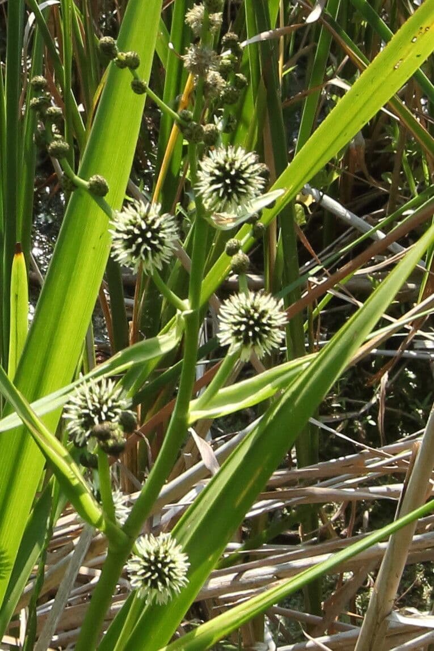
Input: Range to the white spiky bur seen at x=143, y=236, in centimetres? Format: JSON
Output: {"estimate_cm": 35.6}
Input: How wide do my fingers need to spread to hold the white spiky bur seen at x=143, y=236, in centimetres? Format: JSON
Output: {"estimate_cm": 2.2}
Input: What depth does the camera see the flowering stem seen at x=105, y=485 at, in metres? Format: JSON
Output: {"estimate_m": 0.348}
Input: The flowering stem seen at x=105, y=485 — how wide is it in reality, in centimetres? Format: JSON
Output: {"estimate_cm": 0.3}
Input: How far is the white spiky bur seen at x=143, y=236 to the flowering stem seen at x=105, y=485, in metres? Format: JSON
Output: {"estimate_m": 0.077}
